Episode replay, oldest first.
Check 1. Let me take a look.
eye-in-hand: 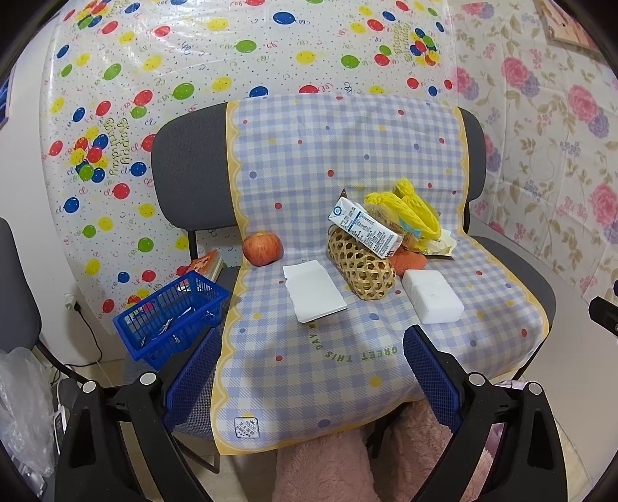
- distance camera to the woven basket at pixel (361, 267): 0.34 metres.
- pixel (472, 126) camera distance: 0.47 metres.
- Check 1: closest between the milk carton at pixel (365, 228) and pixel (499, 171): The milk carton at pixel (365, 228).
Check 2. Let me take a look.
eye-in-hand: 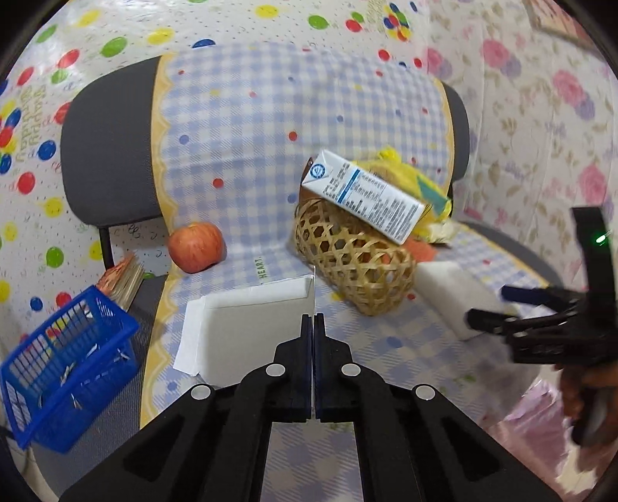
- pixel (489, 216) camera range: 0.59 metres.
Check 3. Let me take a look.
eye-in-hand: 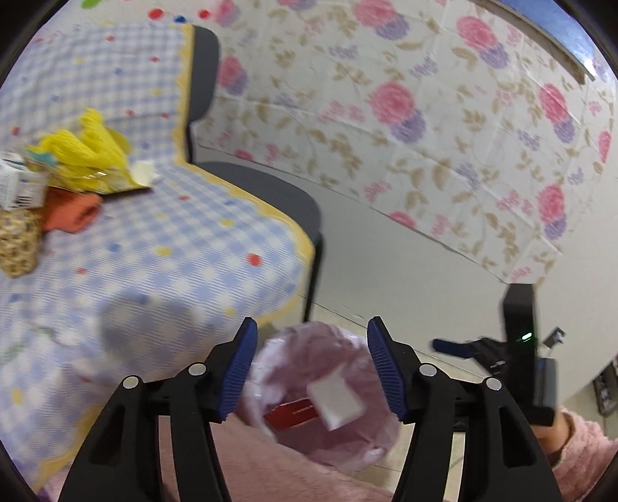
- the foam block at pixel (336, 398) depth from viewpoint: 0.37 metres.
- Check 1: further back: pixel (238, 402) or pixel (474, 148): Pixel (474, 148).
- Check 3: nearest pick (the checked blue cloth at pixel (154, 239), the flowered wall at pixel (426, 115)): The checked blue cloth.
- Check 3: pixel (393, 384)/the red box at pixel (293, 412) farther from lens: The red box at pixel (293, 412).
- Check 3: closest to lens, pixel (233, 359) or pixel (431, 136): Pixel (233, 359).
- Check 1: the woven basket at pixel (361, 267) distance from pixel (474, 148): 0.49 metres.
